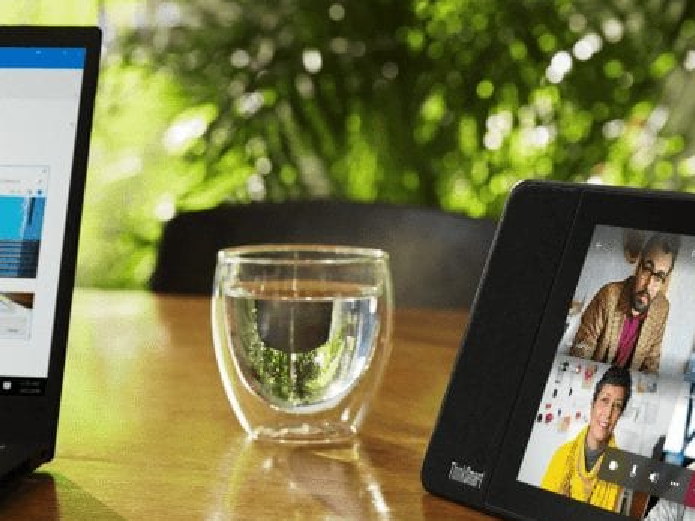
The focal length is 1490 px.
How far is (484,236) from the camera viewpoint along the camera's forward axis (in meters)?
1.81

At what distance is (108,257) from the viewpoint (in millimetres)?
3657

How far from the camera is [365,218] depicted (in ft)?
6.20

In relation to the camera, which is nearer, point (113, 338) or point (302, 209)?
point (113, 338)

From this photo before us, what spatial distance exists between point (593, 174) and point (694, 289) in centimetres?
205

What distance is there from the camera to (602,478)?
0.74 m

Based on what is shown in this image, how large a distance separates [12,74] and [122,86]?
227 centimetres

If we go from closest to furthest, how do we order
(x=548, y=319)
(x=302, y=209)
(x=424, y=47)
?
1. (x=548, y=319)
2. (x=302, y=209)
3. (x=424, y=47)

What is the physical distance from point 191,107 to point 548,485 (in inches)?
86.2

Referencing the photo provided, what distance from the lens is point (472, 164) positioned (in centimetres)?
281

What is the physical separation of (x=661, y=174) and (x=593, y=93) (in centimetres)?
23

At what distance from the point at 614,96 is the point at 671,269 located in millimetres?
2031

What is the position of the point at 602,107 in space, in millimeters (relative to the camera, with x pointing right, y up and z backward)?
(468, 281, -2726)

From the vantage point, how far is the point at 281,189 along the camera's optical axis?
2.81 meters

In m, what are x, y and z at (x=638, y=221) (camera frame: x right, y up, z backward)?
(0.15, 0.02, -0.79)

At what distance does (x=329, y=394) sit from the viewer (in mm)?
1012

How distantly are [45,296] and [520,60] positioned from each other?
187 centimetres

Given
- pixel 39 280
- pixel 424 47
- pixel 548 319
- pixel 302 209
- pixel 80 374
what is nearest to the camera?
pixel 548 319

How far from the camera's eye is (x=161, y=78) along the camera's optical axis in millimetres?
2973

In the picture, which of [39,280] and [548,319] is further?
[39,280]

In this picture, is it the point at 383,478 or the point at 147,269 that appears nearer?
the point at 383,478

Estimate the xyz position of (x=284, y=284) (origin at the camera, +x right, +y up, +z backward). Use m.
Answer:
(-0.04, -0.02, -0.99)

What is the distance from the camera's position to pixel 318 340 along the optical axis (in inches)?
39.1
